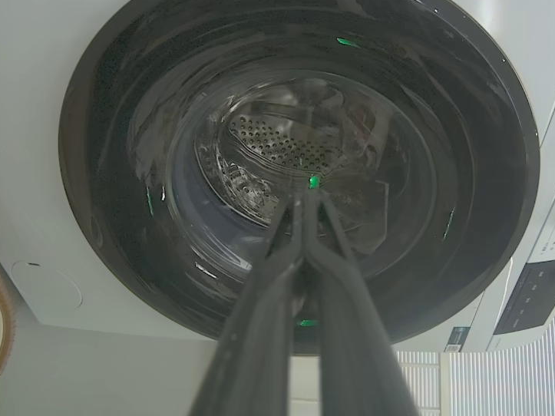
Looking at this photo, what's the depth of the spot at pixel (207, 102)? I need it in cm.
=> Estimated at 39.7 centimeters.
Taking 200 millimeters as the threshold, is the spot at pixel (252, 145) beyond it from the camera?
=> yes
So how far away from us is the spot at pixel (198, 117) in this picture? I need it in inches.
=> 16.2 inches from the camera.
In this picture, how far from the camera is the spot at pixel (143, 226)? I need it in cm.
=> Its depth is about 46.1 centimeters.
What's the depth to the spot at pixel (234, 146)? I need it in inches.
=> It's about 18.2 inches away.
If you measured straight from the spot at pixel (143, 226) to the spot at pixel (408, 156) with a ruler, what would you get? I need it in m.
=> That's roughly 0.315 meters.
